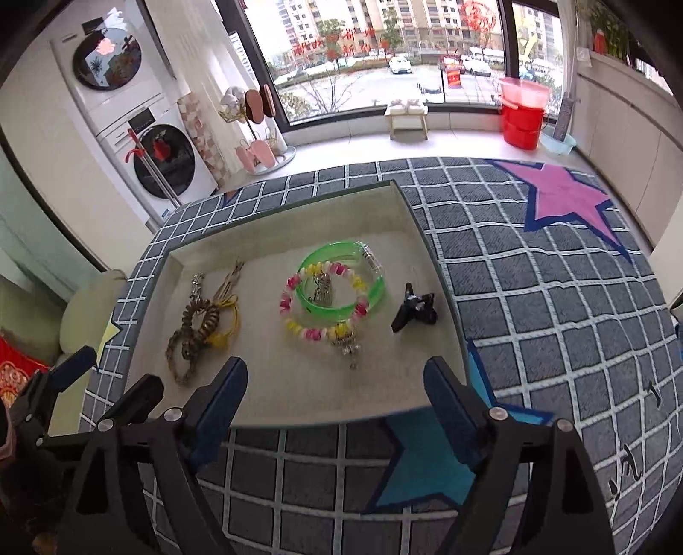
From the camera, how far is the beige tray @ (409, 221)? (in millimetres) 225 millimetres
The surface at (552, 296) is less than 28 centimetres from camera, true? yes
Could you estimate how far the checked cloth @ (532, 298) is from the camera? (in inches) 6.8 inches
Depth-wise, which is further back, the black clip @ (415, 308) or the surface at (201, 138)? the surface at (201, 138)
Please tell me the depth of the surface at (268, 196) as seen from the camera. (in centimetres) 35.2 centimetres
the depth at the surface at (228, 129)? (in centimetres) 148.8 centimetres
